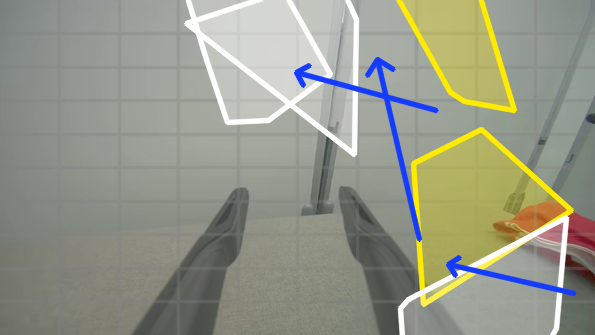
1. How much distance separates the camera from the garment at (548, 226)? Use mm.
Somewhere near 372 millimetres.
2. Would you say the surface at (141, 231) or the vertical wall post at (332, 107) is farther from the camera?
The vertical wall post at (332, 107) is farther.
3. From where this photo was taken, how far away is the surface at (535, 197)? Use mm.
Approximately 1012 millimetres.
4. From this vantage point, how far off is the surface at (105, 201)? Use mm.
I'd say 534 millimetres.
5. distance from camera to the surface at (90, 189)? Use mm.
That's 514 millimetres.
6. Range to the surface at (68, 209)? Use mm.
Somewhere near 511 millimetres.
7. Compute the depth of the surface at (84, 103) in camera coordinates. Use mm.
Approximately 458 millimetres.
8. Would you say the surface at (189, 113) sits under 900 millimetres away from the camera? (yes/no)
yes
